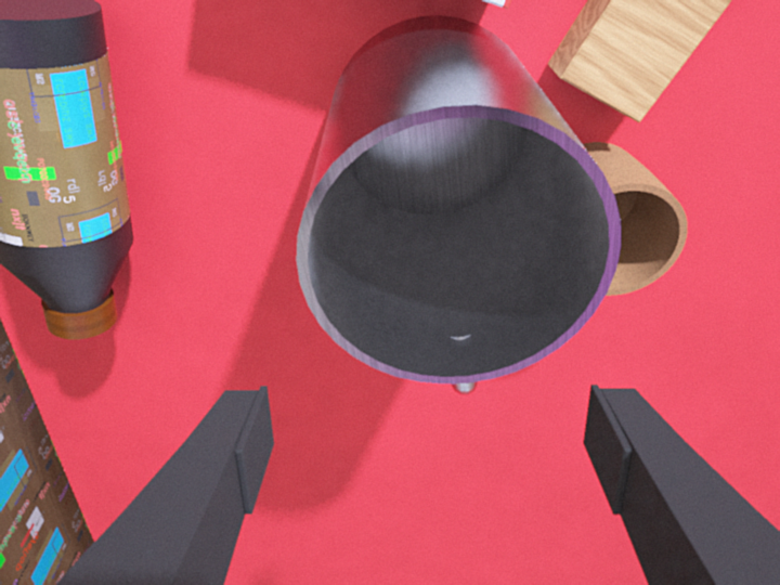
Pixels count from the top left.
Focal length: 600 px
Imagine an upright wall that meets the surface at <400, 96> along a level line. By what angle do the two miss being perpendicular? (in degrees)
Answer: approximately 90 deg
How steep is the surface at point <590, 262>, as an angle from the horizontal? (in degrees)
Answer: approximately 90 deg
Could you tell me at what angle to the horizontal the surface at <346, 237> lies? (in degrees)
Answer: approximately 90 deg
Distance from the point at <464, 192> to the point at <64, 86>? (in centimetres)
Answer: approximately 16 cm
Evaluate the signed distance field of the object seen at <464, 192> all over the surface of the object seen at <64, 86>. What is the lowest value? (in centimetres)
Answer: approximately 8 cm
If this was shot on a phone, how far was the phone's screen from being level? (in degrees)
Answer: approximately 34 deg
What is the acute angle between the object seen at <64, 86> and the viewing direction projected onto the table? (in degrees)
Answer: approximately 7 deg
